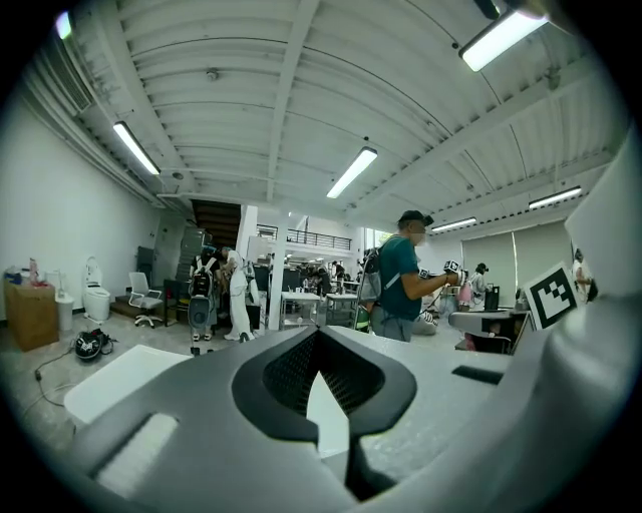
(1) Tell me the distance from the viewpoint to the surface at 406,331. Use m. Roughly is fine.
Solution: 0.81
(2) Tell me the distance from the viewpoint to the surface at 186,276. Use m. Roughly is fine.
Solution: 2.60
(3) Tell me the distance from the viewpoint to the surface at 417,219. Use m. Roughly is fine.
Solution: 0.97
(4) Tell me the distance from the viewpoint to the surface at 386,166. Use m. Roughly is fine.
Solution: 2.00
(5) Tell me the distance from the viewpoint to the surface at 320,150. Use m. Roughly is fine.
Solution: 1.84
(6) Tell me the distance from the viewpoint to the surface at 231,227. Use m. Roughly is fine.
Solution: 3.75
